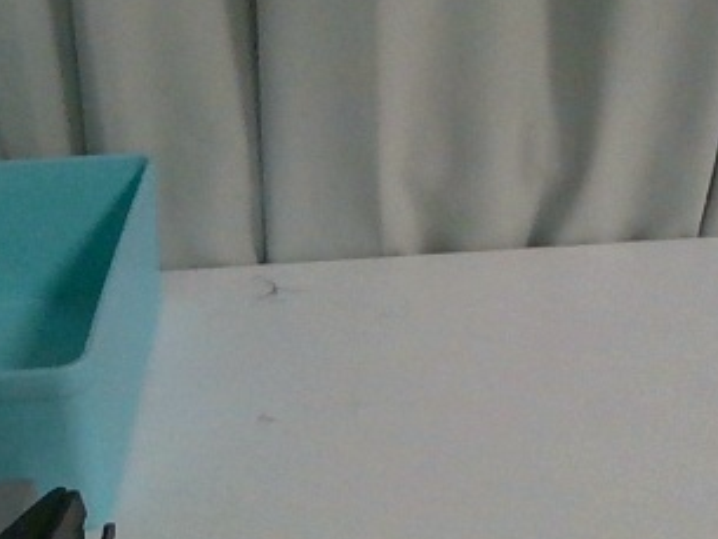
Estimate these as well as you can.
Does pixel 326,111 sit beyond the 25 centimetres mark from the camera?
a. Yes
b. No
a
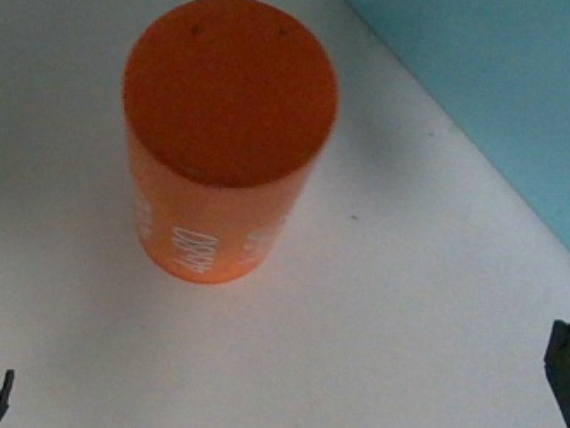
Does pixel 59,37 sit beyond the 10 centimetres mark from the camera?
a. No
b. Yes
b
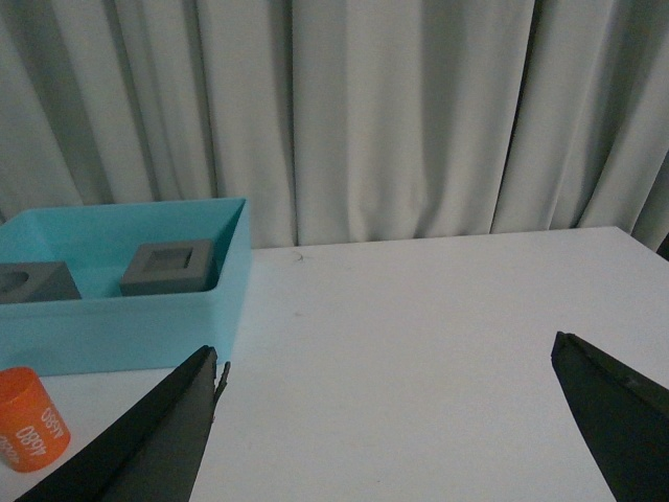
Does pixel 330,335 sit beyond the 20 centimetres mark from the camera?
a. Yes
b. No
a
